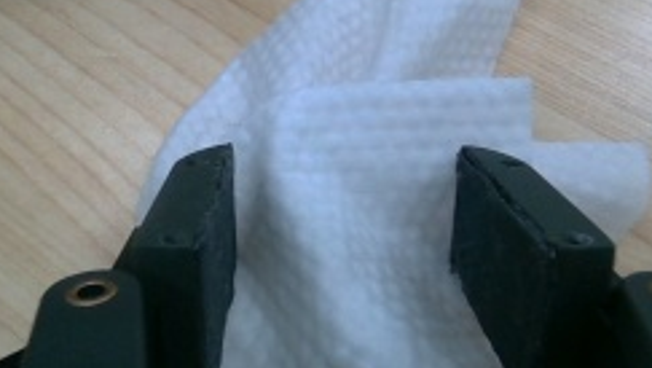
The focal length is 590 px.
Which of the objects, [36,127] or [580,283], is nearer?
[580,283]

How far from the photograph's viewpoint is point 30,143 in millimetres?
120

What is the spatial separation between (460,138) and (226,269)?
0.153 feet

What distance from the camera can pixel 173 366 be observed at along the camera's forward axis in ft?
0.23

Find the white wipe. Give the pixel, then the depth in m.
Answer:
[363, 200], 0.099 m

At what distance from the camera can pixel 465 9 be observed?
0.403ft

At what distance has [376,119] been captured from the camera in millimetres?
102

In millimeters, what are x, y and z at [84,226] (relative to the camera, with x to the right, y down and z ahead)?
(-47, 8, 112)

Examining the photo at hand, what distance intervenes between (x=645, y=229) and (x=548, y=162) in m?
0.03

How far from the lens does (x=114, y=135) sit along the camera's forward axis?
0.12m

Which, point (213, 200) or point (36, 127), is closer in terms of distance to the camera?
point (213, 200)

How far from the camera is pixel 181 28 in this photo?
0.14m

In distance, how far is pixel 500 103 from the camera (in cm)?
10.5

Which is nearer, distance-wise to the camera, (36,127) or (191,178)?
(191,178)

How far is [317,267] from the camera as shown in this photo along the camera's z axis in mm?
90

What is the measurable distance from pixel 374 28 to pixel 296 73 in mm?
21

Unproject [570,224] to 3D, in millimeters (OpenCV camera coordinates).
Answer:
(30, 5, 73)

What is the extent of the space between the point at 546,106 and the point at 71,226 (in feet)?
0.34
